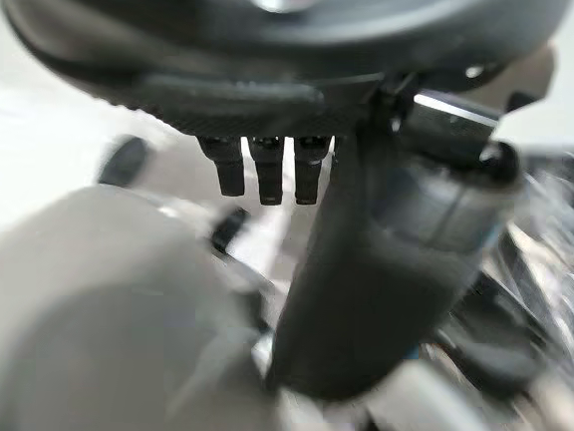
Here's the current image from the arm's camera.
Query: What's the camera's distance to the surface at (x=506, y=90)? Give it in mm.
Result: 62mm
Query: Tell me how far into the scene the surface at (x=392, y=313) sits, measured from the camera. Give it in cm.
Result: 8.2cm
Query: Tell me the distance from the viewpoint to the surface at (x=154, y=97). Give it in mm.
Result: 64mm
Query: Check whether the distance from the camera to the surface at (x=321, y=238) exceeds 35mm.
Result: yes
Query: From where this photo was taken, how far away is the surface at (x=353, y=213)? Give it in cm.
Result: 7.3cm
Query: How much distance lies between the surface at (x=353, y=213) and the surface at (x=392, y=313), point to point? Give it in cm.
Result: 3.3cm
